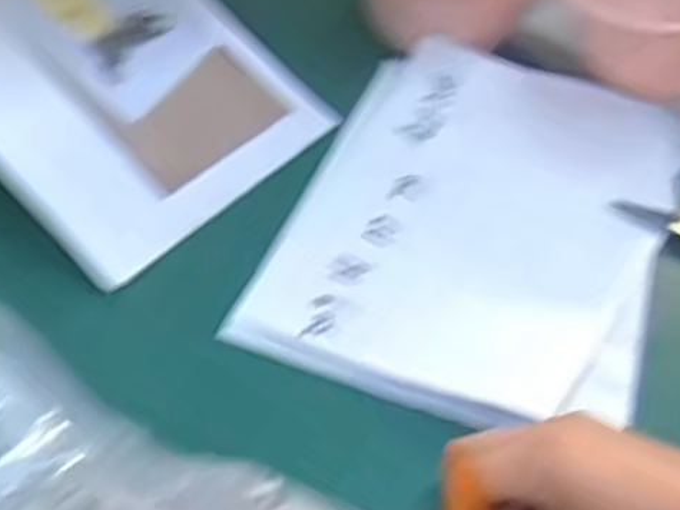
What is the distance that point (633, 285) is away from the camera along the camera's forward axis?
57.9 cm

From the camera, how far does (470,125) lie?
2.025 ft

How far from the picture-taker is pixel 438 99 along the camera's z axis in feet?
2.089

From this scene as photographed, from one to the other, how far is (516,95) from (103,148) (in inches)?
11.22

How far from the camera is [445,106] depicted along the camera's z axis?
62.8 centimetres

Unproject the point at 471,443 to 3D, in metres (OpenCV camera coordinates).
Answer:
(0.056, 0.079, 0.385)

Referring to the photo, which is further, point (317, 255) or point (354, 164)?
point (354, 164)

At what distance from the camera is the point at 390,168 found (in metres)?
0.589

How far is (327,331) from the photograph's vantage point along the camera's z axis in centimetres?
48.0

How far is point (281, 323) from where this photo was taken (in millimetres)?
480

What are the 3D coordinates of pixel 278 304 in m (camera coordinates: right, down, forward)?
(-0.034, 0.027, 0.488)

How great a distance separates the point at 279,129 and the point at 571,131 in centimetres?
20.0

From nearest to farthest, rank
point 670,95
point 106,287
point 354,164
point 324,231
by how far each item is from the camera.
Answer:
1. point 106,287
2. point 324,231
3. point 354,164
4. point 670,95

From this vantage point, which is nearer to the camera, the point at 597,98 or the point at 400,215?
the point at 400,215

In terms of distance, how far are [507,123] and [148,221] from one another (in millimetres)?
259

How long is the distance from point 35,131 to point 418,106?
0.271 metres

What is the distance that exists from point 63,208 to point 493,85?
30.7cm

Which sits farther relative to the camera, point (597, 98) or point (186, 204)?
point (597, 98)

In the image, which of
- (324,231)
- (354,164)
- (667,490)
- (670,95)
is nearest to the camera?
(667,490)

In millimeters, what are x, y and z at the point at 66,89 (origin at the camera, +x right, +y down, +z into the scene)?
(-163, -98, 521)

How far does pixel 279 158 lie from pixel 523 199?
16.8cm

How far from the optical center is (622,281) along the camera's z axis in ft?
1.923

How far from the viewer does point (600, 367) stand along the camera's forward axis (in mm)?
498
